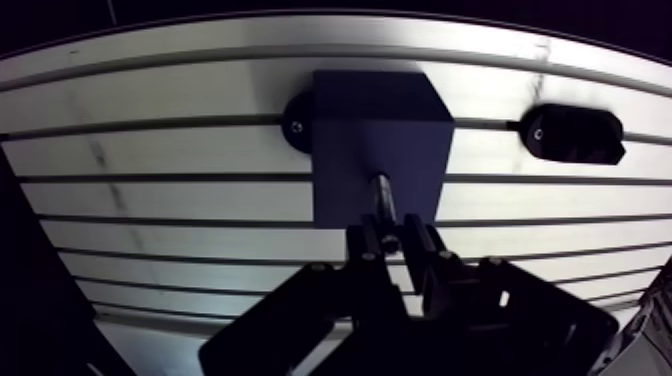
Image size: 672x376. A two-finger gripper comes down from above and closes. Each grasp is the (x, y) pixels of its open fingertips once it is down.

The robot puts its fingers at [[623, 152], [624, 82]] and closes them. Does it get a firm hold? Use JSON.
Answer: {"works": false, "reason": "slips"}

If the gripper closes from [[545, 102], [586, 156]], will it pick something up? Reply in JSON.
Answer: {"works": false, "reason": "slips"}

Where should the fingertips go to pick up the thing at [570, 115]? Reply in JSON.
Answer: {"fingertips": [[577, 166], [580, 92]]}

